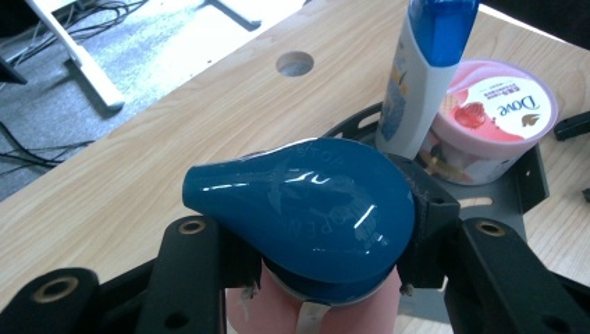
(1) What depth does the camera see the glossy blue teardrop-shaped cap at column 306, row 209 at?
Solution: 73 mm, roughly.
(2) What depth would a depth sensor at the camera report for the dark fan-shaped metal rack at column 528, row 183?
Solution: 261 mm, roughly.
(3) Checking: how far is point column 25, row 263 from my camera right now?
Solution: 284 mm, roughly.
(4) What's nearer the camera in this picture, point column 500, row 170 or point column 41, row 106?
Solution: Point column 500, row 170.
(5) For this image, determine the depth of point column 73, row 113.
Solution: It's 1254 mm away.
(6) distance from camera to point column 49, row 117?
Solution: Depth: 1257 mm.
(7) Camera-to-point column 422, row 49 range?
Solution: Point column 422, row 49 sits about 189 mm away.
